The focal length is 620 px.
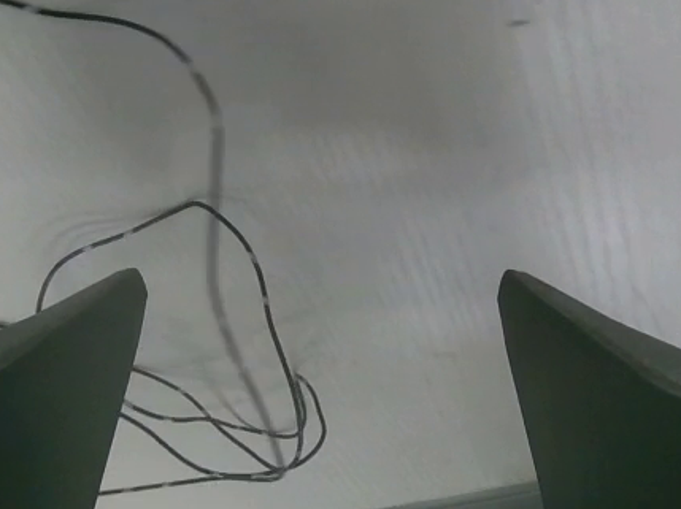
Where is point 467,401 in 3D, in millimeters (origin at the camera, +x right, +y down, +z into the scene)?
(49, 56, 247)

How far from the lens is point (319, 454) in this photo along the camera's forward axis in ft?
0.87

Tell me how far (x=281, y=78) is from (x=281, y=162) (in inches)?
1.04

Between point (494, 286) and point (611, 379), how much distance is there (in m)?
0.12

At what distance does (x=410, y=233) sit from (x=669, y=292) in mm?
91

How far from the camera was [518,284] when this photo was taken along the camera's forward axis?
14.0cm

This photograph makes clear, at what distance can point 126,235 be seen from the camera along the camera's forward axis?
0.671 ft

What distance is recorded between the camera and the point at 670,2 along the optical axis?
16.1 centimetres

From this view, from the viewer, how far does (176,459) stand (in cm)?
27.0

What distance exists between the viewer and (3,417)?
0.09m

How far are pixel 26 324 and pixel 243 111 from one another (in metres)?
0.09

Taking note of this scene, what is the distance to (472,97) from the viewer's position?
176 millimetres

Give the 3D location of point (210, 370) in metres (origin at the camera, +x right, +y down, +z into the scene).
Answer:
(-0.049, 0.043, 0.239)

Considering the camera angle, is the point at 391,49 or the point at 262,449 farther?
the point at 262,449

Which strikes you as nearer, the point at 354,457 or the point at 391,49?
the point at 391,49

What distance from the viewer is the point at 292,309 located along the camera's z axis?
0.22 m

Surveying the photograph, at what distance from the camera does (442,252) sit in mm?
206

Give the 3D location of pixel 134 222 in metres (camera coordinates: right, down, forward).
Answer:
(-0.066, -0.011, 0.202)

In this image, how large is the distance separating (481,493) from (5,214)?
219mm

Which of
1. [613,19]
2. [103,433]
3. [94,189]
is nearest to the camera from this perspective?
[103,433]

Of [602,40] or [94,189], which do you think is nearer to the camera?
[602,40]

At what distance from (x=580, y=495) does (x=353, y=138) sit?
112 mm

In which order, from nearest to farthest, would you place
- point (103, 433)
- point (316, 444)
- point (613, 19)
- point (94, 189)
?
point (103, 433) < point (613, 19) < point (94, 189) < point (316, 444)
